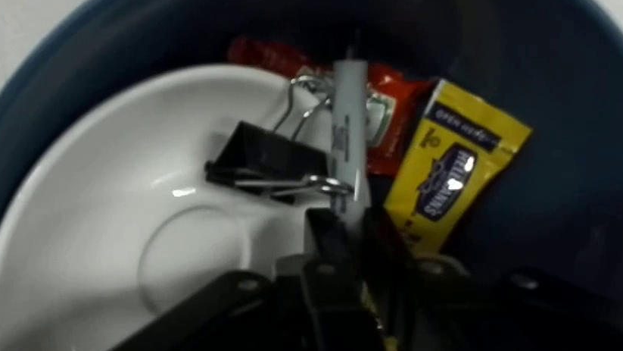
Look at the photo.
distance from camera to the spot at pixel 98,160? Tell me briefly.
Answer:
Somewhere near 144 millimetres.
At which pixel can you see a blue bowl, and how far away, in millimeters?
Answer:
611,126, 146 millimetres
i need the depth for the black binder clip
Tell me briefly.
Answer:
Estimated at 160 millimetres.
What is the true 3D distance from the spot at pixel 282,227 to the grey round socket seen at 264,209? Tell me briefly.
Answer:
No grey round socket in view, so I can't say.
